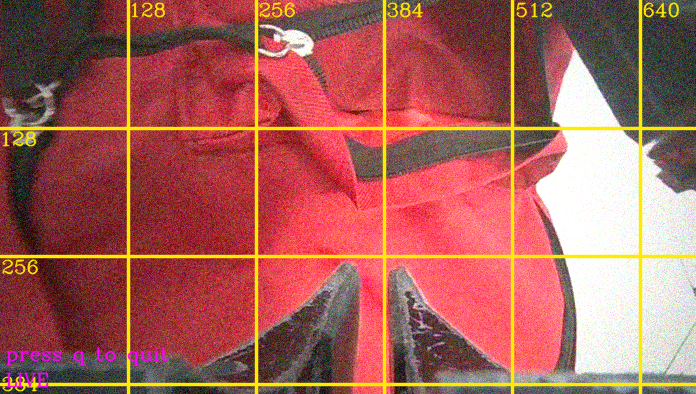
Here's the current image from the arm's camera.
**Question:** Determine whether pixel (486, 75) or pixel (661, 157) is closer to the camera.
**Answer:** Pixel (661, 157).

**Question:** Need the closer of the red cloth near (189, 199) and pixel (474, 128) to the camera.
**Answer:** The red cloth near (189, 199).

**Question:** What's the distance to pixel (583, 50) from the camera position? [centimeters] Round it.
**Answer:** 18cm.

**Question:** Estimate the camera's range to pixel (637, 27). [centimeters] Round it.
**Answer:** 15cm.

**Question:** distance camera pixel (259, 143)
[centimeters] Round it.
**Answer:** 19cm.

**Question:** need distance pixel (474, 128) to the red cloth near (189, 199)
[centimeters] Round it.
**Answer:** 13cm.

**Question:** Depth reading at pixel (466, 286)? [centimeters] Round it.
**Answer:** 26cm.

